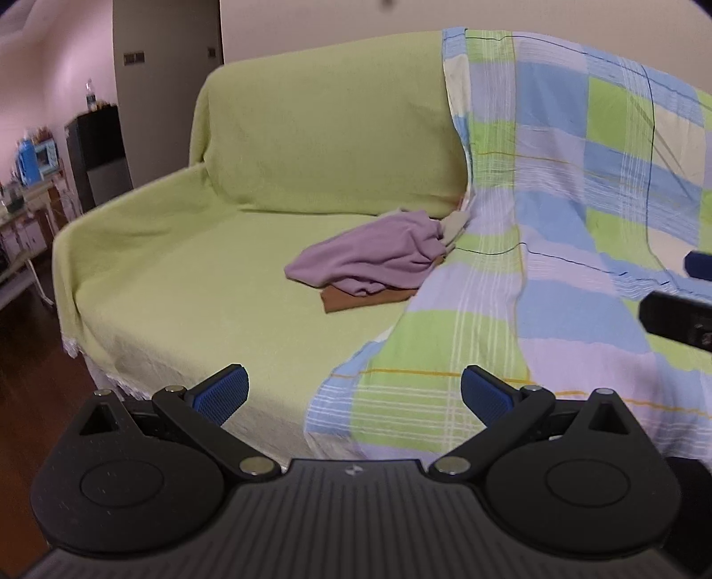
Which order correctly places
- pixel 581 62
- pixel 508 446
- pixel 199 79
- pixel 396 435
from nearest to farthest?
pixel 508 446, pixel 396 435, pixel 581 62, pixel 199 79

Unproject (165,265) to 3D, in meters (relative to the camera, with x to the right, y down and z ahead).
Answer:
(-0.440, -0.060, 0.674)

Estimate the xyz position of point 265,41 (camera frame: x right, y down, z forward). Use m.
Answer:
(-0.348, -0.959, 0.976)

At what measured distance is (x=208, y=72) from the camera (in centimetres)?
195.9

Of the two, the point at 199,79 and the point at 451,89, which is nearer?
the point at 451,89

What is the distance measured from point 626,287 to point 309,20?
47.89 inches

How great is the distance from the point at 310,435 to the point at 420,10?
3.707 ft

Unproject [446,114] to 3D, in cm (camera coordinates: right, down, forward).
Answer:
(19.5, -38.5, 63.0)

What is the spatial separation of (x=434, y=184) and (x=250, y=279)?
1.479ft

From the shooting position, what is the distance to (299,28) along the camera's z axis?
0.905 metres

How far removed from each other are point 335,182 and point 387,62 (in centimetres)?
33.1

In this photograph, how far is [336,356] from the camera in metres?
0.405

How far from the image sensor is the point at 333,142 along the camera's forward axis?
2.487ft

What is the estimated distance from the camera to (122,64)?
1.338 m

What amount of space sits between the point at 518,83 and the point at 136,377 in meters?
1.011

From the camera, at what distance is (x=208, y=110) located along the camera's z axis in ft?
2.878

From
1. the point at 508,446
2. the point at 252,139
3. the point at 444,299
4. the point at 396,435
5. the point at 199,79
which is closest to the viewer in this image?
the point at 508,446

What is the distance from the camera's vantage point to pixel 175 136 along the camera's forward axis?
1.891m

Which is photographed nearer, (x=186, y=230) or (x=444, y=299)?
(x=444, y=299)

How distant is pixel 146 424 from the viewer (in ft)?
0.265

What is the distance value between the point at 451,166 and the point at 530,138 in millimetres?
191

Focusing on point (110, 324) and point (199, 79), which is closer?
point (110, 324)

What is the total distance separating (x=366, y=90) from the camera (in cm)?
67.6
